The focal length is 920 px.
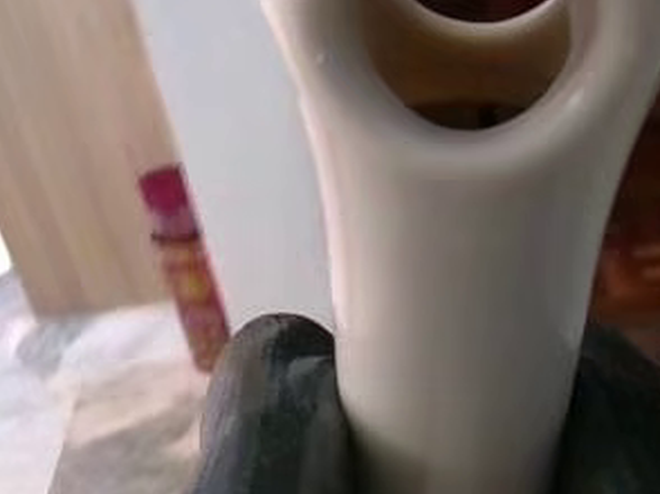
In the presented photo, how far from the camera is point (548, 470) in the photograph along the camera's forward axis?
0.080 m

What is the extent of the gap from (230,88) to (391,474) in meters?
0.831

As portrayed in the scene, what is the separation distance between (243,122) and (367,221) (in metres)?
0.850

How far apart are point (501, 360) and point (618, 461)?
1.3 cm

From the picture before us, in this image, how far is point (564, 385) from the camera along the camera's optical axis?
0.076 m

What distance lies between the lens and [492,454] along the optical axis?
0.247 ft

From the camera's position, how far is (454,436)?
74 mm

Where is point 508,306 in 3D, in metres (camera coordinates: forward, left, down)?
(0.067, -0.013, 0.004)

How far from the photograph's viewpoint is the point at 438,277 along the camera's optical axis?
6.5 cm

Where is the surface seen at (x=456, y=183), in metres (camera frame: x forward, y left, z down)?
(0.060, -0.008, -0.004)

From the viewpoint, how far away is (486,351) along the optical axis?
6.9 centimetres

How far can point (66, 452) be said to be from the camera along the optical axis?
1.261 m

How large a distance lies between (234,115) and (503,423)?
845mm

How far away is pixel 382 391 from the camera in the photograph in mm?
74

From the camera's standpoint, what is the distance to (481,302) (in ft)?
0.217

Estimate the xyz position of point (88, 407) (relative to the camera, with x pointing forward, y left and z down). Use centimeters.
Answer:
(133.9, 34.8, 23.3)

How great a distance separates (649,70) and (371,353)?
0.095 ft
